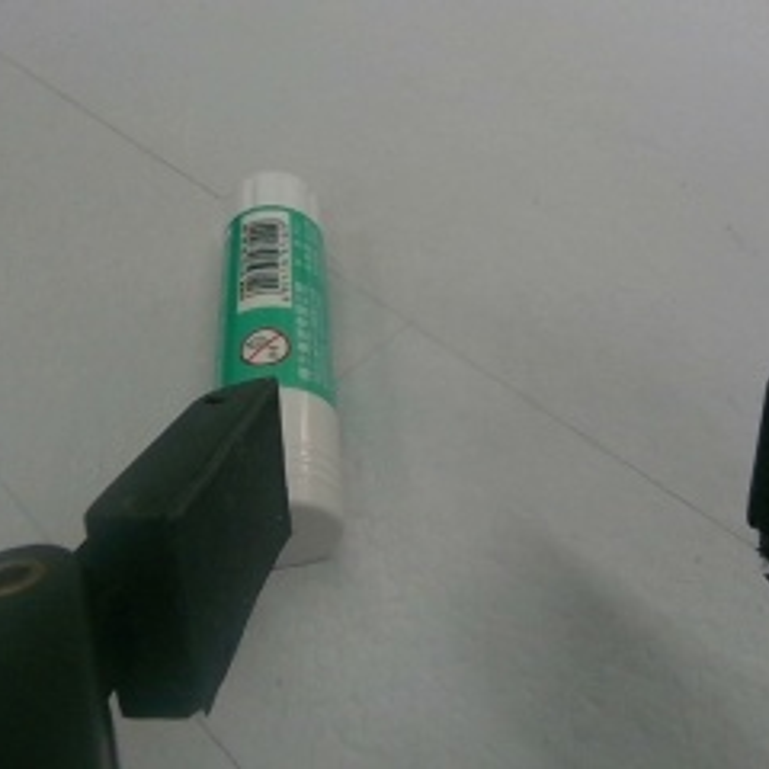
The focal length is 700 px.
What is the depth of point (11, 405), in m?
0.161
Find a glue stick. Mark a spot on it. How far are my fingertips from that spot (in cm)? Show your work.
Where the fingertips would meet: pixel (511, 437), depth ≈ 11.2 cm
Glue stick: pixel (277, 312), depth ≈ 14.4 cm
Ahead = object depth - fingertip depth = 14.4 - 11.2 = 3.2 cm
Right of the fingertips ≈ -4.6 cm
Down from the fingertips ≈ -2.4 cm
Distance = √(ahead² + right² + down²) = √(3.2² + (-4.6)² + (-2.4)²) = 6.1 cm
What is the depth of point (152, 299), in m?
0.181
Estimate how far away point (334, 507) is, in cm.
12.4
